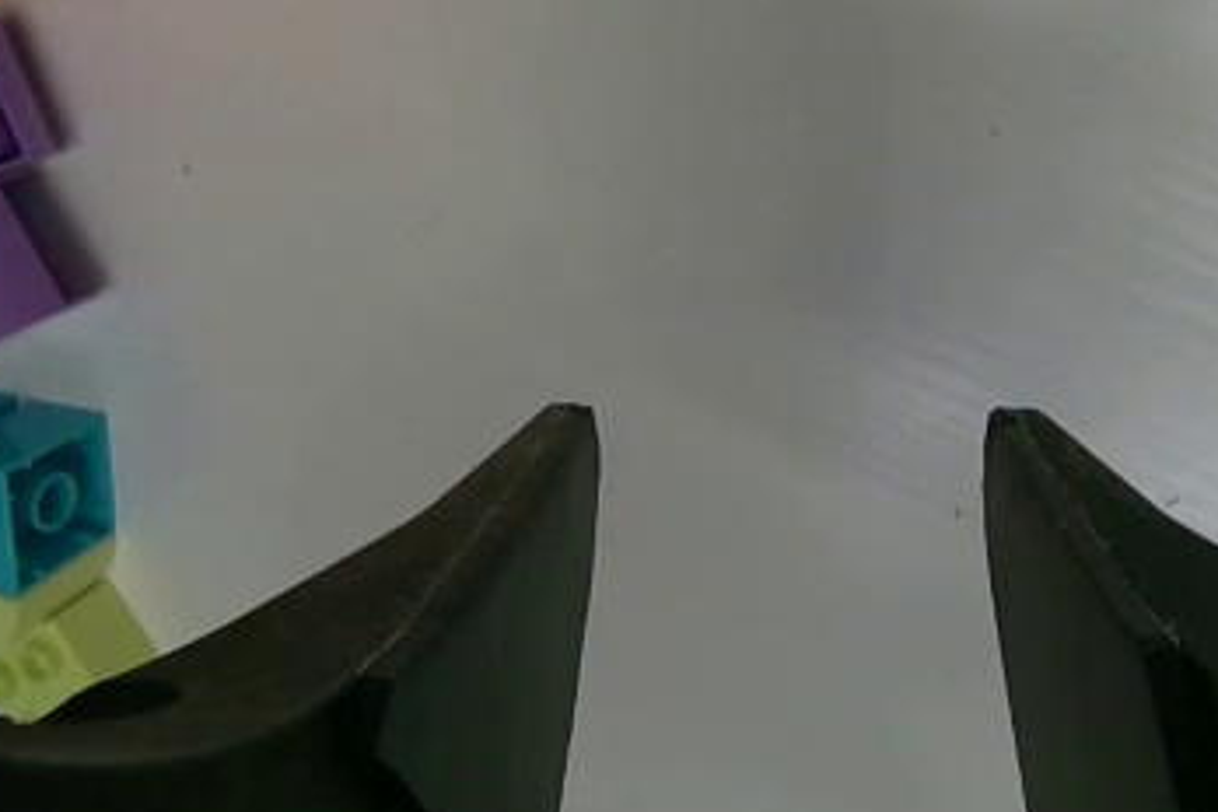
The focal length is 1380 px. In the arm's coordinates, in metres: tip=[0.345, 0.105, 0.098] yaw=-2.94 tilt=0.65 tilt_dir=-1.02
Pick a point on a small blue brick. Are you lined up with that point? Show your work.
Small blue brick: at (22, 484)
Spot straight below the gripper: (945, 204)
Offset right in the picture ≈ -0.198 m
Offset up in the picture ≈ -0.068 m
Picture right, in the arm's axes = (cos(yaw), sin(yaw)) = (cos(-2.94), sin(-2.94)) = (-0.980, -0.200)
Picture up, in the arm's axes = (-sin(yaw), cos(yaw)) = (0.200, -0.980)
Move = offset right * picture right + offset up * picture up = -0.198 * (-0.980, -0.200) + (-0.068) * (0.200, -0.980) = (0.180, 0.106) m
New position = tip + move = (0.345, 0.105) + (0.180, 0.106) = (0.525, 0.211) m
Distance to move = sqrt(0.180^2 + 0.106^2) = 0.209 m
Lined up (within 0.02 m)? 0.209 >= 0.02, so no
